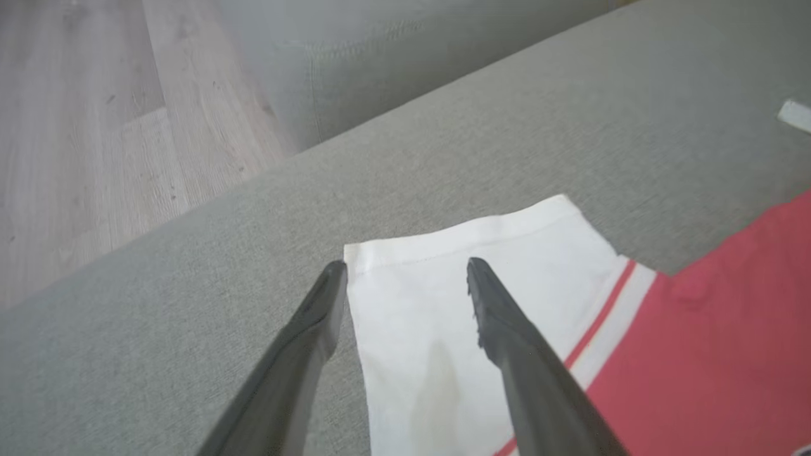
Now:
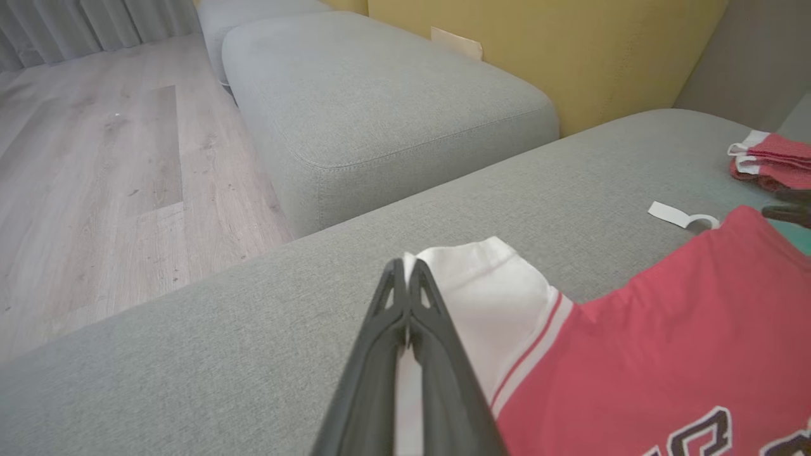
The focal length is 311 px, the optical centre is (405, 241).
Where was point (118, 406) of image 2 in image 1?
[92, 395]
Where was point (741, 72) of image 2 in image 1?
out of view
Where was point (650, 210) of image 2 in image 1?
[781, 114]
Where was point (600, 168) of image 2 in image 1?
[708, 46]
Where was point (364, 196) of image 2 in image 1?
[372, 92]
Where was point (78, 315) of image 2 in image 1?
[83, 240]
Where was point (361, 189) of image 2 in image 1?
[367, 82]
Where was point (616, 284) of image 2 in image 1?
[737, 227]
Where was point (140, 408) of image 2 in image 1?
[117, 399]
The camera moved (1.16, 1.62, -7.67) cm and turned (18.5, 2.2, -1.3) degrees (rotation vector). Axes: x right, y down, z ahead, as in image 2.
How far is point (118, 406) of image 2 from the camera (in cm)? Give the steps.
Same point in image 1: (92, 395)
Lens distortion: too large to triangulate
Depth by eye ≈ 19.5 cm
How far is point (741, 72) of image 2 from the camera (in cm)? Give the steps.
Same point in image 1: out of view, so can't triangulate
Depth by eye ≈ 59.7 cm
